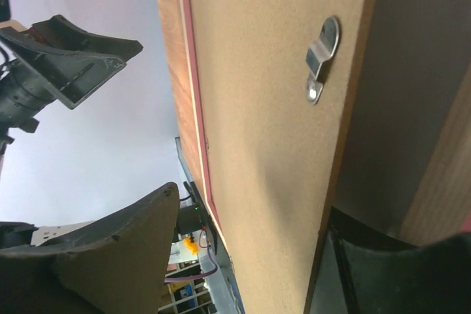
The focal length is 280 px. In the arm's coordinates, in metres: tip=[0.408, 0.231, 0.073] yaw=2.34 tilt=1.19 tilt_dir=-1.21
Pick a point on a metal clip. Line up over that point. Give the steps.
Metal clip: at (322, 50)
Where the gripper would land: (270, 179)
Error right in the picture ~ 0.042 m
Error up in the picture ~ 0.075 m
Picture right, in the arm's axes = (cos(yaw), sin(yaw)) = (cos(2.34), sin(2.34)) = (-0.696, 0.718)
Picture up, in the arm's axes = (-sin(yaw), cos(yaw)) = (-0.718, -0.696)
Move = error right * picture right + error up * picture up = 0.042 * (-0.696, 0.718) + 0.075 * (-0.718, -0.696) = (-0.083, -0.022) m
New position = tip + move = (0.408, 0.231) + (-0.083, -0.022) = (0.325, 0.209) m
Length of the move = sqrt((-0.083)**2 + (-0.022)**2) = 0.086 m
Lined up before moving (within 0.02 m)? 0.086 >= 0.02, so no
